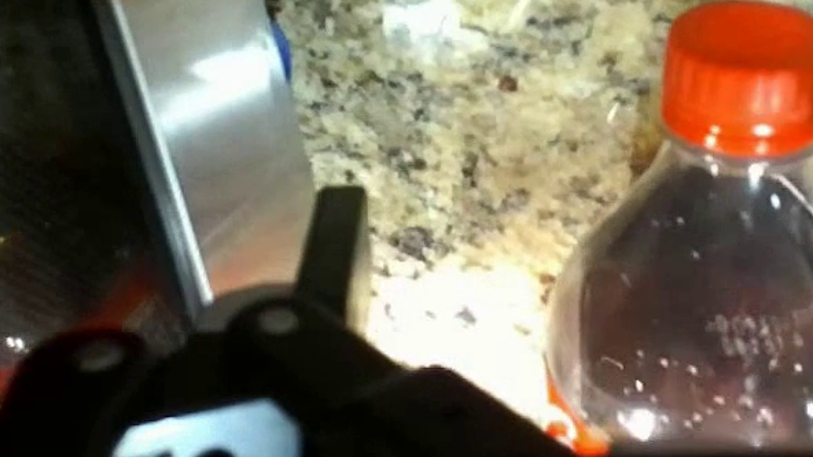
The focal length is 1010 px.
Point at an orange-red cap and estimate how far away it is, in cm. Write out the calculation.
Pixel: (747, 45)
Edge pixels: (734, 156), (759, 1)
Span in pixels = sqrt((759 - 734)^2 + (156 - 1)^2) = 157 px
Actual span ≈ 2.9 cm
Distance from the camera = focal length * actual span / span in pixels = 1010 * 2.9 / 157 = 18.7 cm
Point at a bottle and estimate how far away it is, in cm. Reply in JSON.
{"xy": [717, 345], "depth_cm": 18.9}
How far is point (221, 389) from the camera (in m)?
0.111
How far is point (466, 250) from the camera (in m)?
0.273
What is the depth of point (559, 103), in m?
0.239
